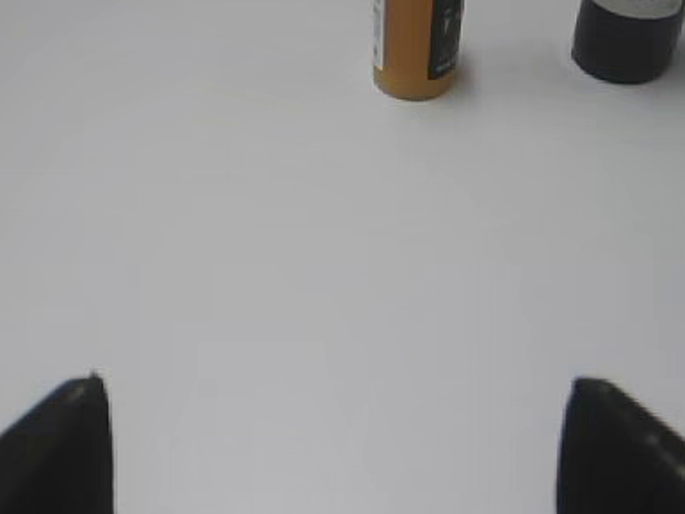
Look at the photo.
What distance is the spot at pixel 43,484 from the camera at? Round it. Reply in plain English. The camera sees the spot at pixel 43,484 at a depth of 9 cm.
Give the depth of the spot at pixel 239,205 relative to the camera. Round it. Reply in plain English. The spot at pixel 239,205 has a depth from the camera of 45 cm.
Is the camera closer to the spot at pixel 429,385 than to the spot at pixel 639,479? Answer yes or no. no
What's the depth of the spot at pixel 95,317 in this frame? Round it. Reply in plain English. The depth at the spot at pixel 95,317 is 40 cm.
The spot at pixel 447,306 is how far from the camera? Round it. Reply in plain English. In this image, the depth of the spot at pixel 447,306 is roughly 41 cm.
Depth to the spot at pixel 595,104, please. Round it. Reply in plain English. From the lens, the spot at pixel 595,104 is about 51 cm away.
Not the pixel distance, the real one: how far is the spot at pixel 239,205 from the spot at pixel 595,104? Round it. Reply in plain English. A straight line from the spot at pixel 239,205 to the spot at pixel 595,104 would be 22 cm long.
